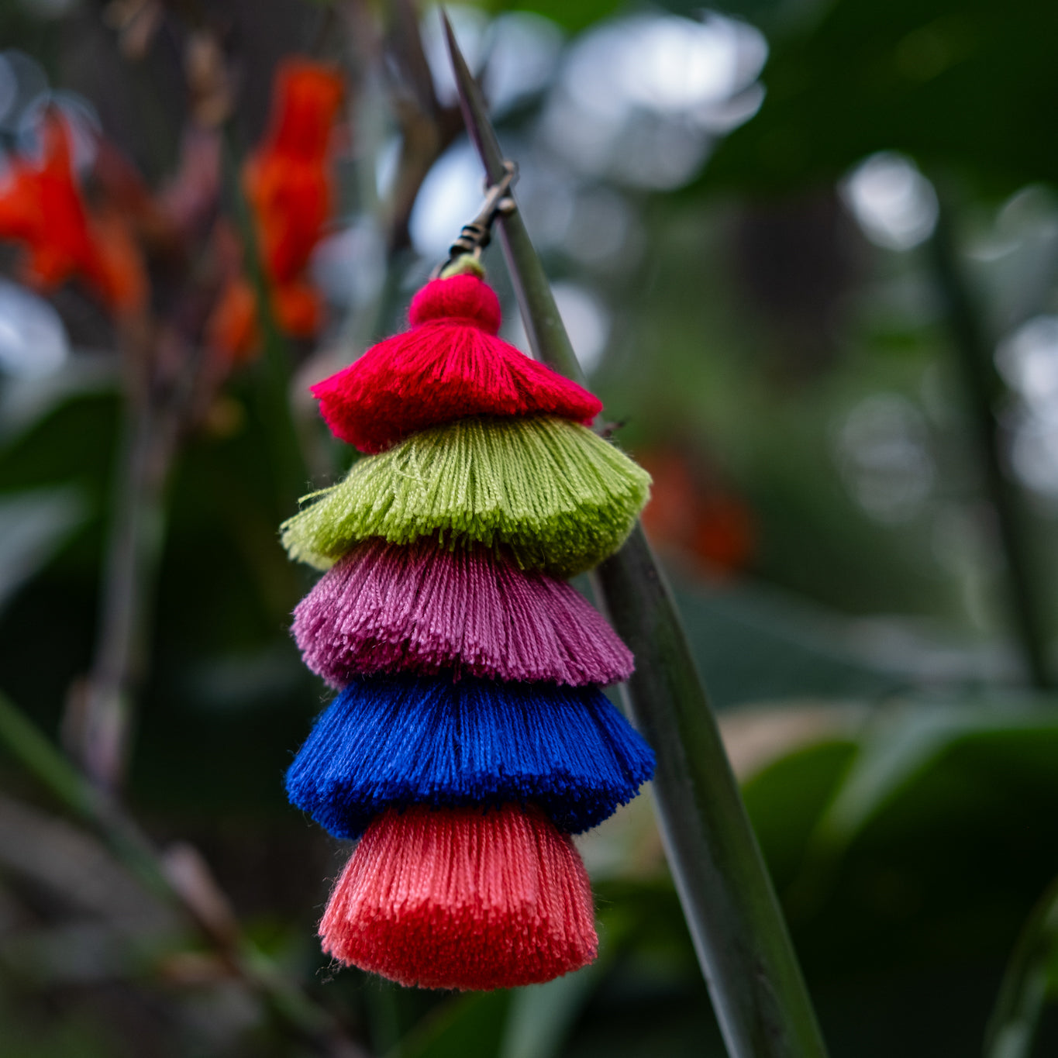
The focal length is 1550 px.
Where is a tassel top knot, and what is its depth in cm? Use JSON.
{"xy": [457, 303], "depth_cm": 26.8}
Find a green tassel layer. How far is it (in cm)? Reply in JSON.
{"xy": [481, 494], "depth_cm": 24.7}
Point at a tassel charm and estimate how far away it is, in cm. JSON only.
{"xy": [466, 653], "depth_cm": 24.3}
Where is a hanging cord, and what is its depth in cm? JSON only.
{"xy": [480, 226], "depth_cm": 26.9}
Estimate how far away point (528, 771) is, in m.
0.239
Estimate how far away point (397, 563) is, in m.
0.253
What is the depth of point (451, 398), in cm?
25.3
